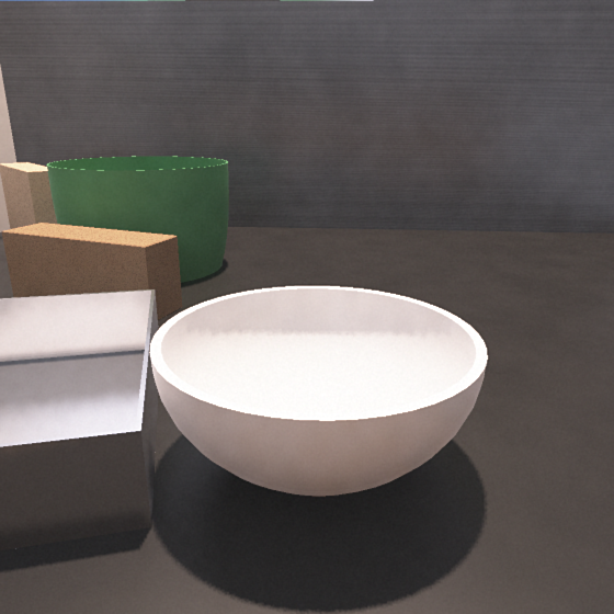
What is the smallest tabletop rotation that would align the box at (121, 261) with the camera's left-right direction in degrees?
approximately 21°

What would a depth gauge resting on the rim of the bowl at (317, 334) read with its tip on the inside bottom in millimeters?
approximately 67 mm

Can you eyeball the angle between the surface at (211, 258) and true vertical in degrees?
approximately 12°

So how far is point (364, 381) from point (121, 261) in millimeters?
approximately 255 mm

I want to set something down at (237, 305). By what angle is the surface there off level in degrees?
approximately 87°

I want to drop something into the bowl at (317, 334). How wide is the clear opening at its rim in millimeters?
approximately 155 mm

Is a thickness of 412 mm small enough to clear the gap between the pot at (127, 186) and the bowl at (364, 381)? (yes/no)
no

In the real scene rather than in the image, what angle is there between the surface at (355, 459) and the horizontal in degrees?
approximately 75°

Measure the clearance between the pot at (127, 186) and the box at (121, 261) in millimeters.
approximately 17 mm

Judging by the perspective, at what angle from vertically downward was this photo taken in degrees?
approximately 70°

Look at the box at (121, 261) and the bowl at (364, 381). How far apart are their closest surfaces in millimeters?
approximately 158 mm

